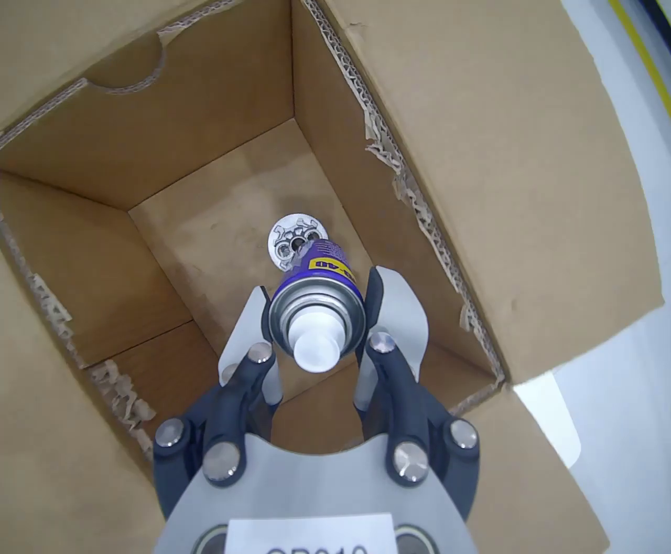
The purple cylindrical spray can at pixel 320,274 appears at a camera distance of 11 centimetres.
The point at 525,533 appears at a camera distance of 16 centimetres.
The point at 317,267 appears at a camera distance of 12 centimetres.
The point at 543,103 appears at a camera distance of 13 centimetres.
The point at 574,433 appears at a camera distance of 35 centimetres.
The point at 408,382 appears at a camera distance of 8 centimetres.
